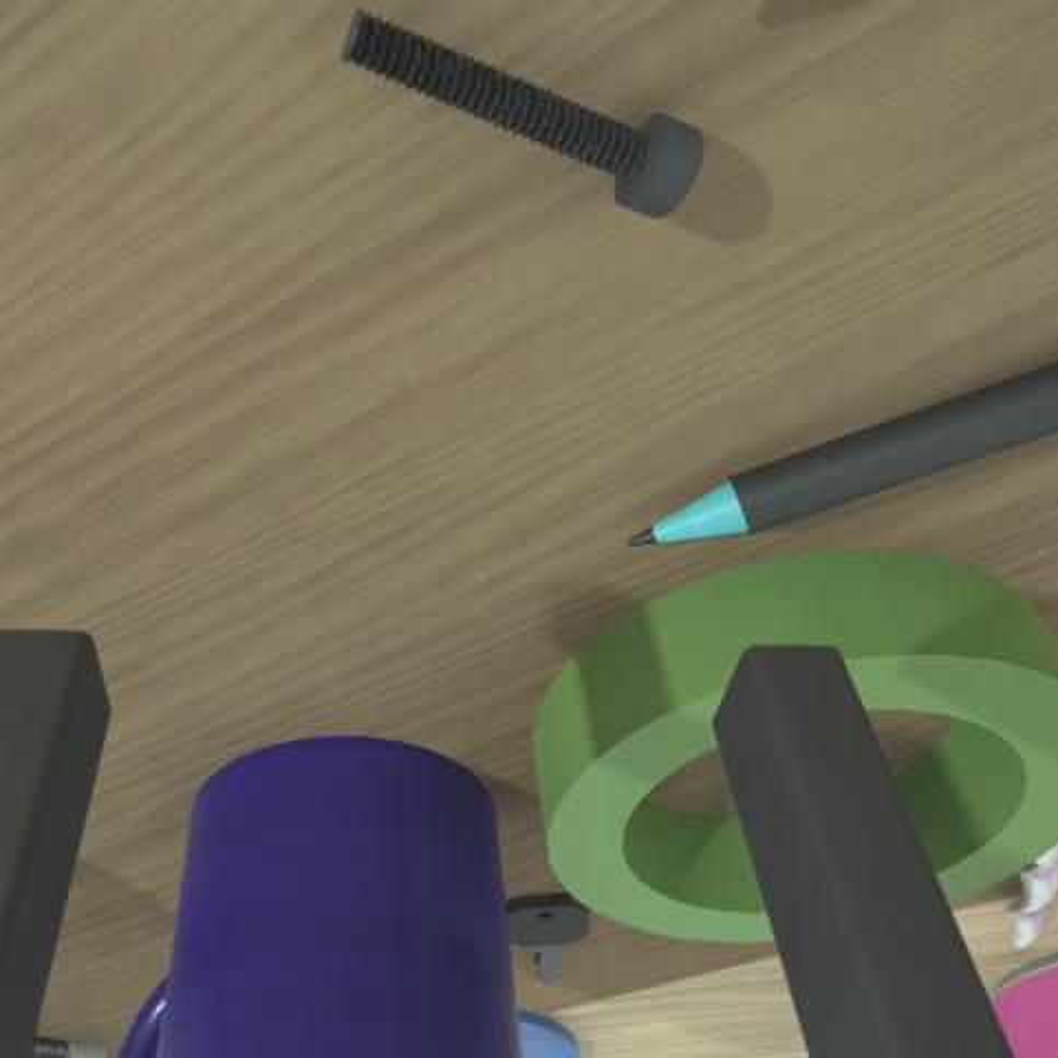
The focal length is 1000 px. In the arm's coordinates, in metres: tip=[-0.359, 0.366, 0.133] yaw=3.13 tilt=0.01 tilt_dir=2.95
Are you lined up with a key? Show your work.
Key: at (547, 929)
Where the gripper would land: (403, 395)
Gap right in the image: about 0.048 m
Gap up in the image: about -0.174 m
Image right, in the arm's axes = (cos(yaw), sin(yaw)) = (cos(3.13), sin(3.13)) = (-1.000, 0.012)
Image up, in the arm's axes = (-sin(yaw), cos(yaw)) = (-0.012, -1.000)
Move = gap right * image right + gap up * image up = 0.048 * (-1.000, 0.012) + (-0.174) * (-0.012, -1.000) = (-0.046, 0.175) m
Target = tip + move = (-0.359, 0.366) + (-0.046, 0.175) = (-0.405, 0.541) m
Length of the move = sqrt((-0.046)^2 + 0.175^2) = 0.181 m
Lined up (within 0.02 m)? 0.181 >= 0.02, so no
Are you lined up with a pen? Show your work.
Pen: at (889, 452)
Where the gripper would land: (403, 395)
Gap right in the image: about 0.073 m
Gap up in the image: about -0.002 m
Image right, in the arm's axes = (cos(yaw), sin(yaw)) = (cos(3.13), sin(3.13)) = (-1.000, 0.012)
Image up, in the arm's axes = (-sin(yaw), cos(yaw)) = (-0.012, -1.000)
Move = gap right * image right + gap up * image up = 0.073 * (-1.000, 0.012) + (-0.002) * (-0.012, -1.000) = (-0.073, 0.003) m
Target = tip + move = (-0.359, 0.366) + (-0.073, 0.003) = (-0.432, 0.369) m
Length of the move = sqrt((-0.073)^2 + 0.003^2) = 0.073 m
Lined up (within 0.02 m)? 0.073 >= 0.02, so no
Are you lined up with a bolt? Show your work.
Bolt: at (633, 157)
Where the gripper would land: (403, 395)
Gap right in the image: about 0.025 m
Gap up in the image: about 0.041 m
Image right, in the arm's axes = (cos(yaw), sin(yaw)) = (cos(3.13), sin(3.13)) = (-1.000, 0.012)
Image up, in the arm's axes = (-sin(yaw), cos(yaw)) = (-0.012, -1.000)
Move = gap right * image right + gap up * image up = 0.025 * (-1.000, 0.012) + 0.041 * (-0.012, -1.000) = (-0.025, -0.041) m
Target = tip + move = (-0.359, 0.366) + (-0.025, -0.041) = (-0.384, 0.325) m
Length of the move = sqrt((-0.025)^2 + (-0.041)^2) = 0.048 m
Lined up (within 0.02 m)? 0.048 >= 0.02, so no
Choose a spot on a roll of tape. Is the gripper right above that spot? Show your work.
Roll of tape: at (893, 657)
Where the gripper would land: (403, 395)
Gap right in the image: about 0.079 m
Gap up in the image: about -0.032 m
Image right, in the arm's axes = (cos(yaw), sin(yaw)) = (cos(3.13), sin(3.13)) = (-1.000, 0.012)
Image up, in the arm's axes = (-sin(yaw), cos(yaw)) = (-0.012, -1.000)
Move = gap right * image right + gap up * image up = 0.079 * (-1.000, 0.012) + (-0.032) * (-0.012, -1.000) = (-0.079, 0.033) m
Target = tip + move = (-0.359, 0.366) + (-0.079, 0.033) = (-0.438, 0.399) m
Length of the move = sqrt((-0.079)^2 + 0.033^2) = 0.086 m
Lined up (within 0.02 m)? 0.086 >= 0.02, so no
